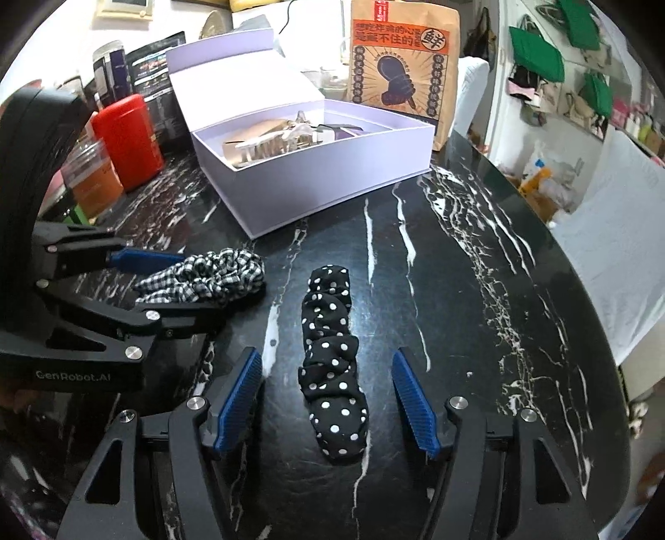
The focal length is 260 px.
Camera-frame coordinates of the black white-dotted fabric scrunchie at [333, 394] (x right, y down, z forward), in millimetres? [2, 44, 96]
